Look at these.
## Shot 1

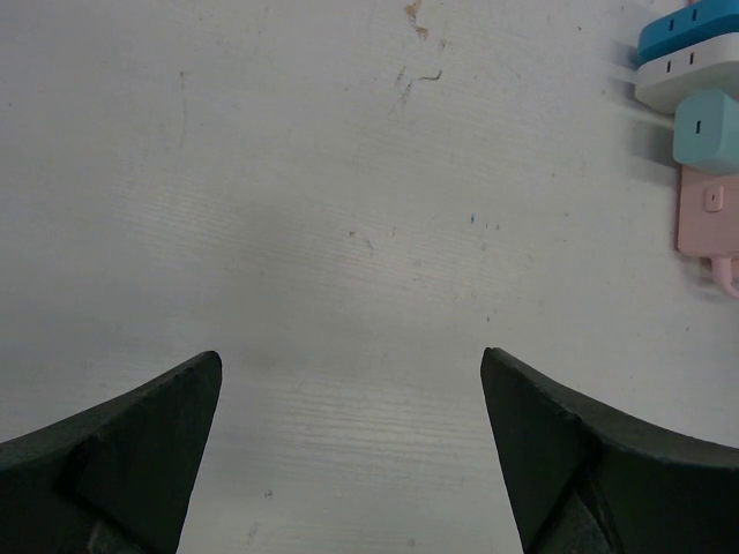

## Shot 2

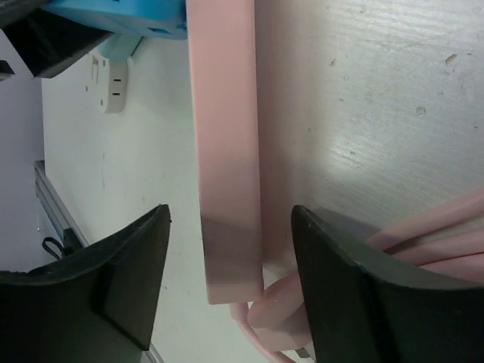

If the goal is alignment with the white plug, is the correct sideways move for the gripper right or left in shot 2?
left
